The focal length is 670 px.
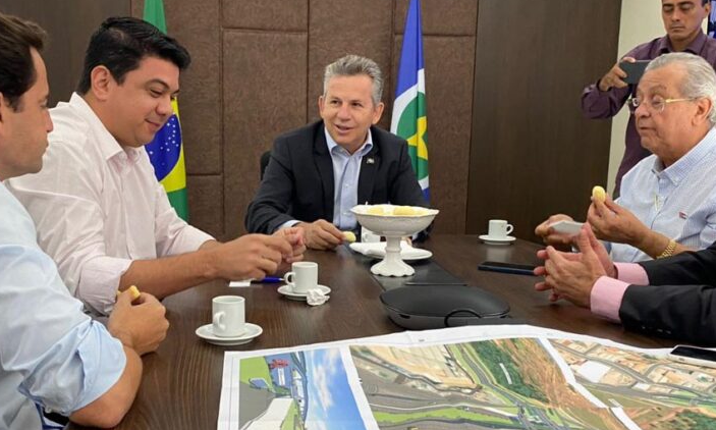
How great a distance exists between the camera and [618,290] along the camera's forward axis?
4.54ft

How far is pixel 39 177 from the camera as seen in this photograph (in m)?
1.55

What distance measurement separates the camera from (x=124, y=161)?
1878 mm

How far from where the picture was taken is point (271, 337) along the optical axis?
1.25 m

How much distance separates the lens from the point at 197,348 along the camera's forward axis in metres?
1.20

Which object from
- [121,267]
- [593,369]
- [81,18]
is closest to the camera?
[593,369]

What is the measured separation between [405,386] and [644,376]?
1.28 feet

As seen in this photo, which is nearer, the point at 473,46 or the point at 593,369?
the point at 593,369

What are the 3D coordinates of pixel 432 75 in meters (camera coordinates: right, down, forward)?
(0.49, -0.92, 4.43)

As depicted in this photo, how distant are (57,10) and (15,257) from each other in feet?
11.9

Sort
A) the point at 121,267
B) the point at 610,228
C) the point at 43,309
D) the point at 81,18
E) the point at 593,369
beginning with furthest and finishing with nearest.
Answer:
the point at 81,18 > the point at 610,228 > the point at 121,267 > the point at 593,369 > the point at 43,309

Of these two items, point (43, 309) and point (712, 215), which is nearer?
point (43, 309)

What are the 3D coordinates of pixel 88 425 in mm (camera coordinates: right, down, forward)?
(-356, 277, 899)

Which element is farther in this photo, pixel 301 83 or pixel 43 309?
pixel 301 83

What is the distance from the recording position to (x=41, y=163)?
1.19 m

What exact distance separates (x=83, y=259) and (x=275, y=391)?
74cm

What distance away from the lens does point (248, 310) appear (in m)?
1.46

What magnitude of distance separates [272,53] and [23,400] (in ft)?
11.4

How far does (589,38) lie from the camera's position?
4487 millimetres

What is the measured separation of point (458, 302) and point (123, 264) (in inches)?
29.2

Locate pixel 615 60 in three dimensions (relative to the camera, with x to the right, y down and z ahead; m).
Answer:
(1.73, -1.04, 4.50)

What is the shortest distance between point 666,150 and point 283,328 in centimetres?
150

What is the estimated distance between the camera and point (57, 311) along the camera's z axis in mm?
913
